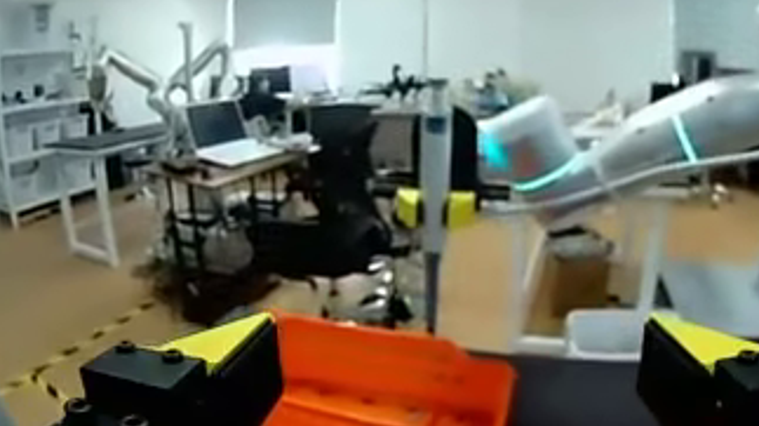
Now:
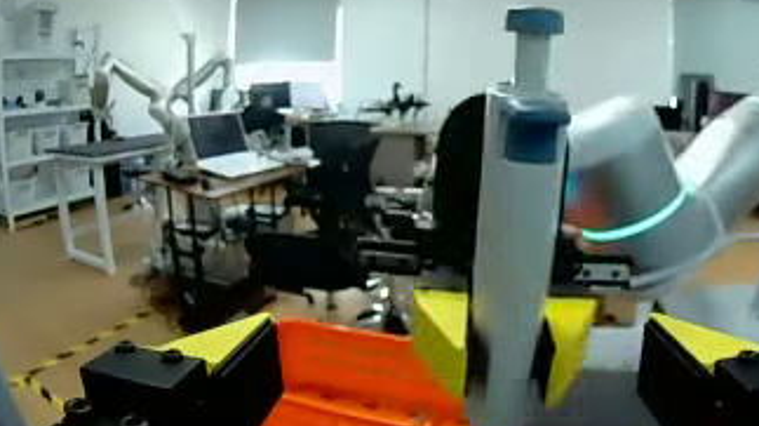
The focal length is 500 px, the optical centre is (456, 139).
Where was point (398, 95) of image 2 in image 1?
[398, 77]
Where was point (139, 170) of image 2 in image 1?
[140, 160]
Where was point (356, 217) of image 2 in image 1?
[357, 202]
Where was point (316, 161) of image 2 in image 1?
[316, 146]
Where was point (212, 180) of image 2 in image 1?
[212, 168]
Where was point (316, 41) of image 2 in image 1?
[314, 24]
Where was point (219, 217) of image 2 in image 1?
[221, 205]
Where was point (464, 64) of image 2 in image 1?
[463, 44]
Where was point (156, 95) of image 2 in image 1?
[154, 85]
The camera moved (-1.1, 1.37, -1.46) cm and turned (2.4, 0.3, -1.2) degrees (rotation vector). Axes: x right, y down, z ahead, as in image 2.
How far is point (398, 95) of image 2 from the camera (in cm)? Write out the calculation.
In image 1: (398, 77)
Lens distortion: small
Corrected for the turn = (398, 77) rotated by (-2.4, -0.3, 1.2) degrees = (397, 97)
Disparity in y = 97 - 95 = 2 px, too small to triangulate
Estimated depth ≈ 469.7 cm
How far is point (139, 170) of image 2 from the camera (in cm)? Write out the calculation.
In image 1: (140, 160)
Lens distortion: too large to triangulate
Estimated depth ≈ 420.3 cm
